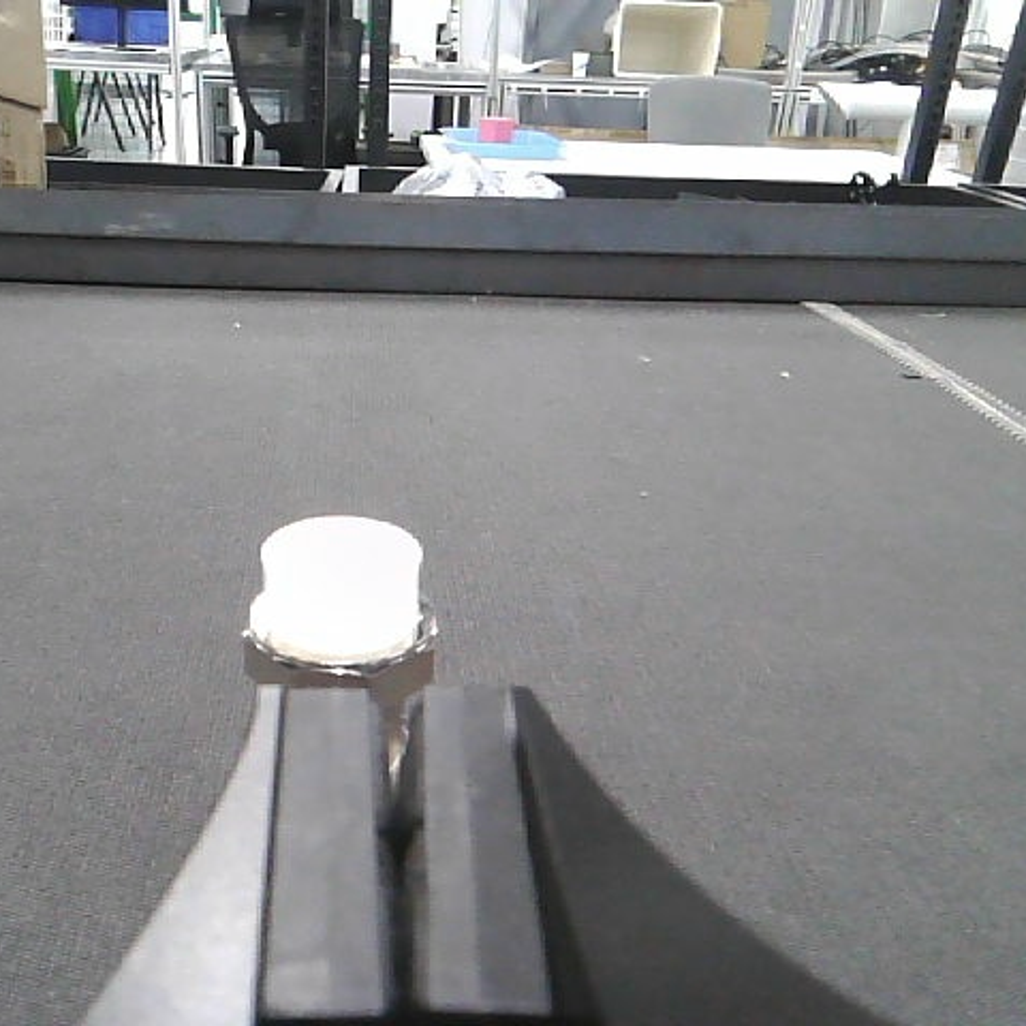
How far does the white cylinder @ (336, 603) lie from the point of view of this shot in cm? By my estimate, the white cylinder @ (336, 603) is 24.8 centimetres from the camera.
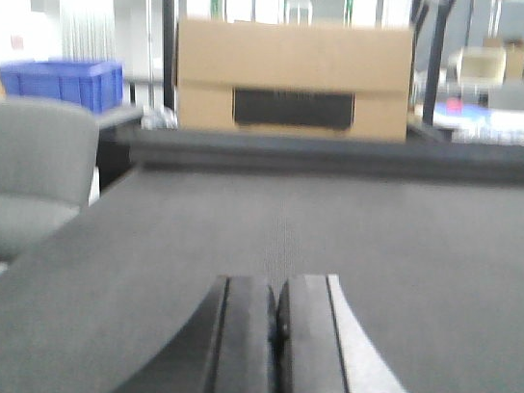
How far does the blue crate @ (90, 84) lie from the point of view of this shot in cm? By my estimate, the blue crate @ (90, 84) is 152.7 centimetres from the camera.
